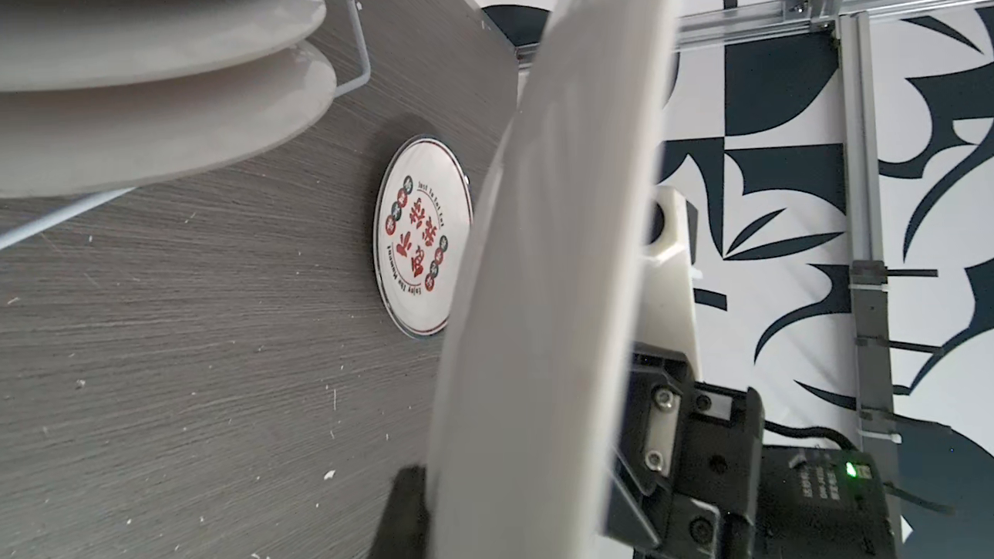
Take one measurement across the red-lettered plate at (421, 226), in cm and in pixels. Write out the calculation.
Physical size ~ 19.2 cm
Edge pixels: (397, 325), (441, 142)
Size in pixels = sqrt((441 - 397)**2 + (325 - 142)**2) = 188 px
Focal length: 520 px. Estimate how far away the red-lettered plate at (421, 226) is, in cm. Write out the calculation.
Distance from the camera = focal length * physical size / size in pixels = 520 * 19.2 / 188 = 53.1 cm
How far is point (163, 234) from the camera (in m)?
0.31
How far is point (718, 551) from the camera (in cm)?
17.8
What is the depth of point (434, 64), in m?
0.60
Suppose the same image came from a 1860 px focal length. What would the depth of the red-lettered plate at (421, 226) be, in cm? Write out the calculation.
Distance from the camera = focal length * physical size / size in pixels = 1860 * 19.2 / 188 = 190.0 cm
